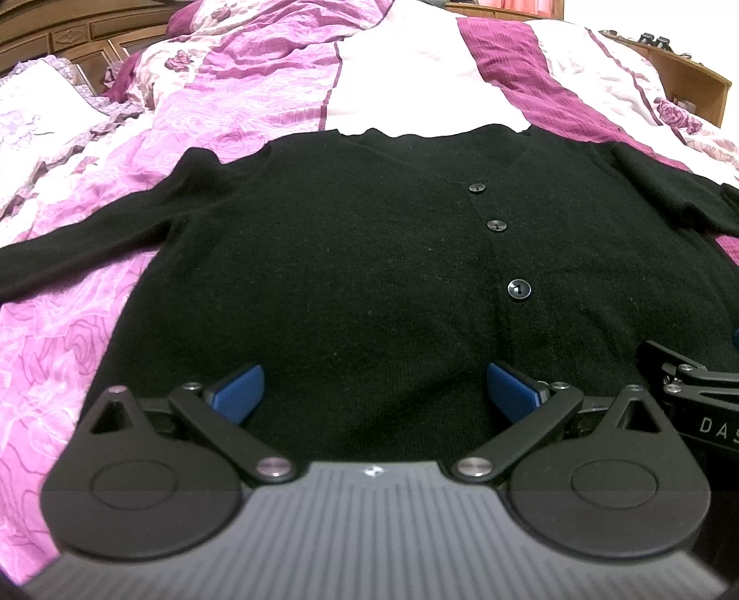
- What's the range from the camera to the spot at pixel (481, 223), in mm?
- 211 mm
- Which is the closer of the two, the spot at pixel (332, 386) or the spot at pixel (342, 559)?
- the spot at pixel (342, 559)
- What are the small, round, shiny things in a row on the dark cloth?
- They are buttons.
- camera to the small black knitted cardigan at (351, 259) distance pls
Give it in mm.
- 190 mm
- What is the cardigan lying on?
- The cardigan is lying on a bed with patterned covers.
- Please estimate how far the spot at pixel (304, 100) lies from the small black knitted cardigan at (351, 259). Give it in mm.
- 478 mm
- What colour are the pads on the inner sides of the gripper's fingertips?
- Blue
